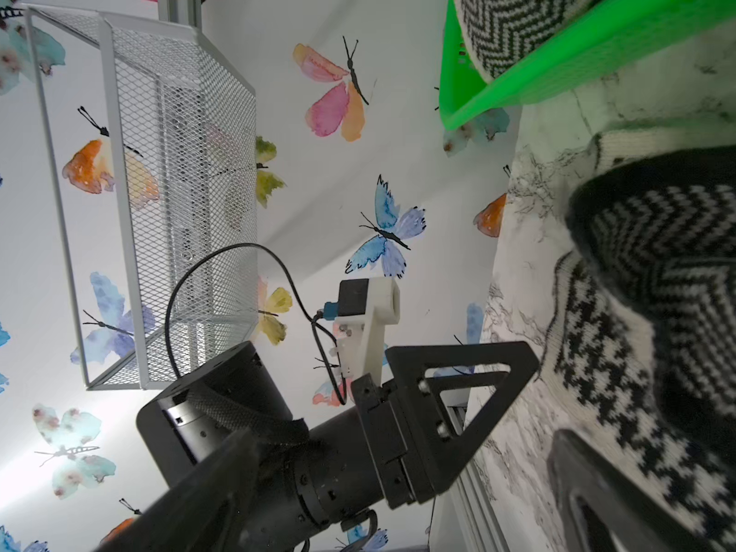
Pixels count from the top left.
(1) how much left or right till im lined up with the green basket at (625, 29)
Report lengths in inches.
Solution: 3.7 inches to the right
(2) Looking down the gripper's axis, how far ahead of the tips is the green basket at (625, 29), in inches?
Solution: 3.7 inches
